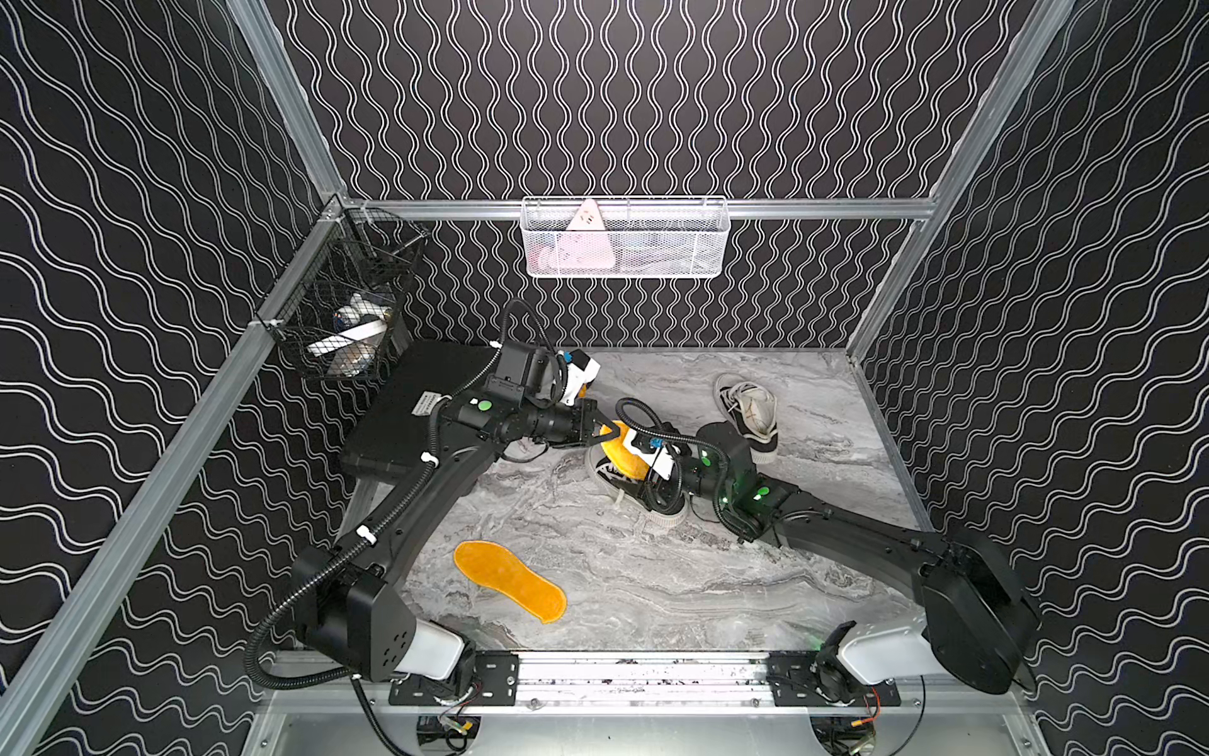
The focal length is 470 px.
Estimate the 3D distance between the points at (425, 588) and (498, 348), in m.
0.52
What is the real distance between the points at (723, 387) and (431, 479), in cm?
77.9
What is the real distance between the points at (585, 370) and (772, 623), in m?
0.55
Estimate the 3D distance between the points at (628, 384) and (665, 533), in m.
0.39
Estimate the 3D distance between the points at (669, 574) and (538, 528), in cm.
26.6
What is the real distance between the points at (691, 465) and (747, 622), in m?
0.33
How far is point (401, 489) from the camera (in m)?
0.48
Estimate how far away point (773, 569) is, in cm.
87.8
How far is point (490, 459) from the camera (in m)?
0.55
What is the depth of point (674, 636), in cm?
80.6
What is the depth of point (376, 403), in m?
1.10
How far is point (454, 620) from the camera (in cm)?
82.3
